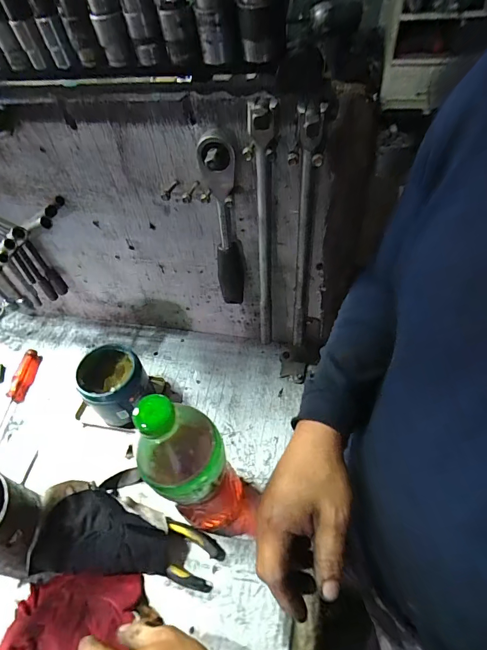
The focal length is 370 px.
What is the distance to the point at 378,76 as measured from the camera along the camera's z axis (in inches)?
92.96

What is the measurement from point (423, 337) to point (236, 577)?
1.176 feet

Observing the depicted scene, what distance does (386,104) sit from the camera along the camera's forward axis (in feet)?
7.796

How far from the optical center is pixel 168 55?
324mm

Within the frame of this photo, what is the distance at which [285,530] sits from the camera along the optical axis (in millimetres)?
302

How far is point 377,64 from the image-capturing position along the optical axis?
7.378ft

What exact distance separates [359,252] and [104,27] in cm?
34.3

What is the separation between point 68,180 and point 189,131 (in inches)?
7.36

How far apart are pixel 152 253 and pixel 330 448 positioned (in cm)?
36.3

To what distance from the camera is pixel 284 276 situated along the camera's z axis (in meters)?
0.513

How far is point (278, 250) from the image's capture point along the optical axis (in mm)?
477

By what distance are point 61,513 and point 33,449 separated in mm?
151

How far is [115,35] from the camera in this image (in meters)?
0.319

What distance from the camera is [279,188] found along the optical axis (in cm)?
40.6

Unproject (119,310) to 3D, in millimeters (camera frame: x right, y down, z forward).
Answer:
(-227, -27, 673)

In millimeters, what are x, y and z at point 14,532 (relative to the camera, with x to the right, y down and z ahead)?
(-246, 223, 395)

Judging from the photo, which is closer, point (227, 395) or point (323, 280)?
point (323, 280)

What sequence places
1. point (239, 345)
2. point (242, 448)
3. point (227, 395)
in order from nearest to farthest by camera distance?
point (242, 448) < point (227, 395) < point (239, 345)

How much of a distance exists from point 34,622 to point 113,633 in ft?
0.327

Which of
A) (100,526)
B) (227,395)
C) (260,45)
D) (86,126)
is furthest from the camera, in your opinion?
(227,395)

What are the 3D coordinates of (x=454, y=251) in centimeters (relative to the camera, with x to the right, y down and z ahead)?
(14.4, -5.0, 25.1)

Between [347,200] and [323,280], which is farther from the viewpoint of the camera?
[323,280]

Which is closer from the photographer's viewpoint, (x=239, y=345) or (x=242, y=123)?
(x=242, y=123)
